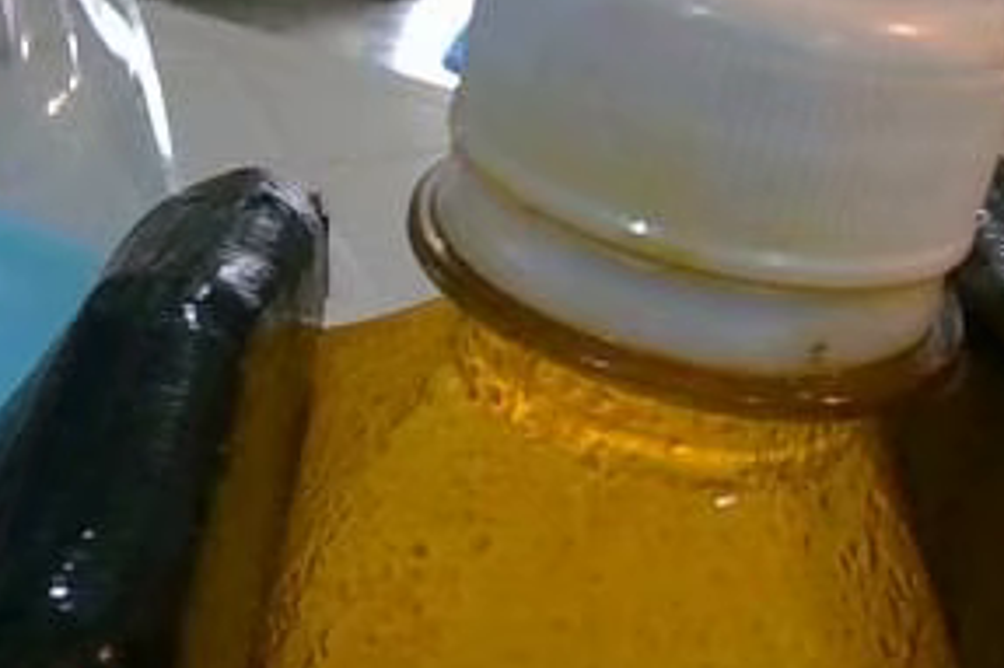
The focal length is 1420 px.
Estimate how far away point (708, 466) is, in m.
0.072
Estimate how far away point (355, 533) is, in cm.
7.4
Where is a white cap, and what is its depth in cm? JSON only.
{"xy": [753, 92], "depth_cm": 6.3}
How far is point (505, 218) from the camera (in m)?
0.072
